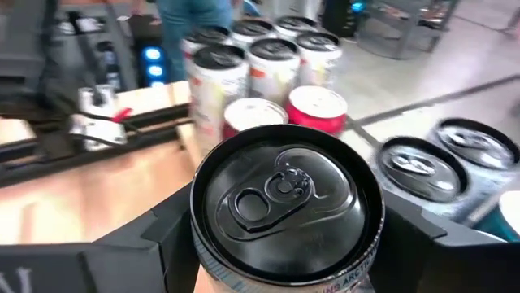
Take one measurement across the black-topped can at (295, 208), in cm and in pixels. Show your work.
Real size ≈ 5.7 cm
Edges: (191, 208), (383, 208)
Apparent size = 383 - 191 = 192 px
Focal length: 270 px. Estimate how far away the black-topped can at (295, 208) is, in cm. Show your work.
Distance = focal length · real size / apparent size = 270 · 5.7 / 192 = 8.0 cm
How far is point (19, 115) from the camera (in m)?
0.327
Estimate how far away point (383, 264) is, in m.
0.079
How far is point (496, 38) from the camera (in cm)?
347.8
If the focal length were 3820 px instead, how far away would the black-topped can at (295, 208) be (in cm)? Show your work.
Distance = focal length · real size / apparent size = 3820 · 5.7 / 192 = 113.4 cm
